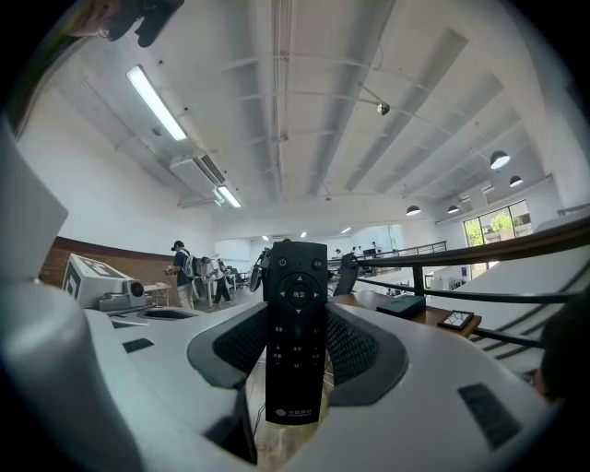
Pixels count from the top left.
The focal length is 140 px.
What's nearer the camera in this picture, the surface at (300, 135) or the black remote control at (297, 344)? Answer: black remote control at (297, 344)
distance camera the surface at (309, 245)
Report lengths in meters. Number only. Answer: 0.106
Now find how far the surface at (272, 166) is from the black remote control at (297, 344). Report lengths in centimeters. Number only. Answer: 369.1
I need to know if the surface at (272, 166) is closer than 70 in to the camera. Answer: no
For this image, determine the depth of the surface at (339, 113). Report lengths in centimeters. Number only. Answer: 208.1
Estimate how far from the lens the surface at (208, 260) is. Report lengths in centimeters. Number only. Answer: 403.1
